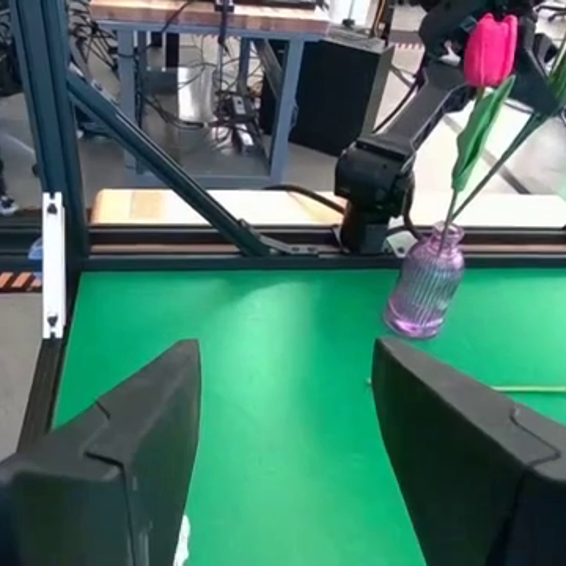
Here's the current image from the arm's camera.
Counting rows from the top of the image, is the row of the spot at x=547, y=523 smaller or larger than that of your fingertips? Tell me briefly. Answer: The row number is larger for the spot at x=547, y=523.
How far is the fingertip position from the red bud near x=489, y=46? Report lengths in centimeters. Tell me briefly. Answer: Measured at the fingertips, my distance to the red bud near x=489, y=46 is 40.5 centimeters.
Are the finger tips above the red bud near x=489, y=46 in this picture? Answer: No.
